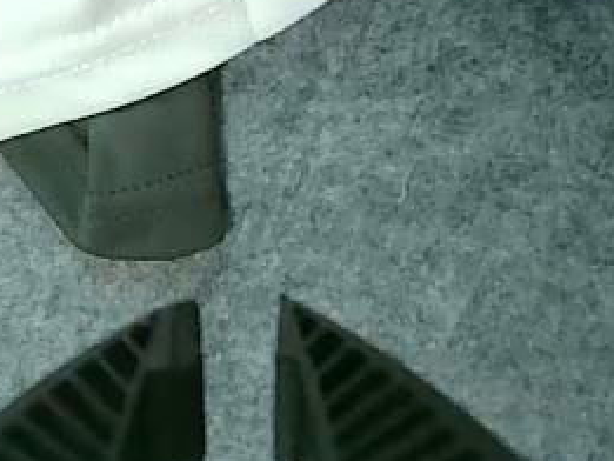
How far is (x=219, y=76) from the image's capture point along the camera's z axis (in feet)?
0.745

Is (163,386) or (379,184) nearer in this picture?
(163,386)

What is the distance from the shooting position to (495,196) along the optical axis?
0.234 meters

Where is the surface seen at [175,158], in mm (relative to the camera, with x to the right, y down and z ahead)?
(-28, -15, 223)

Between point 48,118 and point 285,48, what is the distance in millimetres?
52

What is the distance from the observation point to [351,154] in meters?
0.232

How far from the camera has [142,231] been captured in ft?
0.745

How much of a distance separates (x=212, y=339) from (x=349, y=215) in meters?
0.043

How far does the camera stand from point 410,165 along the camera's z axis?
0.232m

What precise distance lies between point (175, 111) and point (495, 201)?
72 millimetres

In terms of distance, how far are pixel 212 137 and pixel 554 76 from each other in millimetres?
74

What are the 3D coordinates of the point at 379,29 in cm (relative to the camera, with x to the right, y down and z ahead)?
(1.6, -4.3, 22.5)

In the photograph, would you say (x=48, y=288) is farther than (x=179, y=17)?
Yes

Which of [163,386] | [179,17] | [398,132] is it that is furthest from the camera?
[398,132]

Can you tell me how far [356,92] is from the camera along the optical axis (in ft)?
0.749

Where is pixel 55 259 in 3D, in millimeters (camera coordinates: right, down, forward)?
(-57, 7, 239)

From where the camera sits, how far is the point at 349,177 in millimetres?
233

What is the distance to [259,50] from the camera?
0.741ft

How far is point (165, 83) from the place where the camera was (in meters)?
0.217

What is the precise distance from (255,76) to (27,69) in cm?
4.9

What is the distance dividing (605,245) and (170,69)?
0.102m

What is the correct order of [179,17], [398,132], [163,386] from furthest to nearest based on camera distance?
[398,132], [179,17], [163,386]
